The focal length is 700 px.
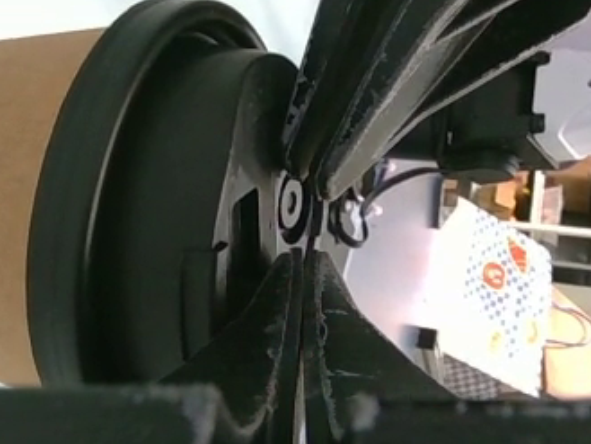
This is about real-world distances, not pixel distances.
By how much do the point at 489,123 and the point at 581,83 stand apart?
63 millimetres

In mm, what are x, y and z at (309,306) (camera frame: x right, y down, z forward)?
(2, 13, 111)

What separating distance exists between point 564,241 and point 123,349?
461.1 centimetres

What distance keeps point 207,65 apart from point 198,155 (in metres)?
0.022

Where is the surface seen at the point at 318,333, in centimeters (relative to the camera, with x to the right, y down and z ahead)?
(0.3, 1.5, 9.8)

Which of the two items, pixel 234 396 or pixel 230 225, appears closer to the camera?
pixel 234 396

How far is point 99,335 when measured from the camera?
111 mm

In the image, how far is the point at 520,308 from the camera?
3.850 feet

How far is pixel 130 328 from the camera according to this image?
0.111 m

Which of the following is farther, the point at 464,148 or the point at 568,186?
the point at 568,186

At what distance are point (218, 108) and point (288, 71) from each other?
30 millimetres

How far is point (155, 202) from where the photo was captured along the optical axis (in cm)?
10.9

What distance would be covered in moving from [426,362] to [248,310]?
868 mm

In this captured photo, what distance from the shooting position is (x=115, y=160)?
0.357ft

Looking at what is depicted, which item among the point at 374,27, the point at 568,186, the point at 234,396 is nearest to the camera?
the point at 234,396

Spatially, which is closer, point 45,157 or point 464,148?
point 45,157

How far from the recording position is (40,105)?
4.49 inches

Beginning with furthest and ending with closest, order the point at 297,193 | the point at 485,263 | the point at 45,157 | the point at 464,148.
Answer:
1. the point at 485,263
2. the point at 464,148
3. the point at 297,193
4. the point at 45,157

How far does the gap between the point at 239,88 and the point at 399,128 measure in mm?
43

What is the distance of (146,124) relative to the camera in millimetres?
114

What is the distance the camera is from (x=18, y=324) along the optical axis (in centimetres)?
11.5

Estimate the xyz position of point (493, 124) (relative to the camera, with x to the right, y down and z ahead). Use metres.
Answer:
(0.134, -0.066, 0.469)

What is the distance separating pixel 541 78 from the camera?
458 mm
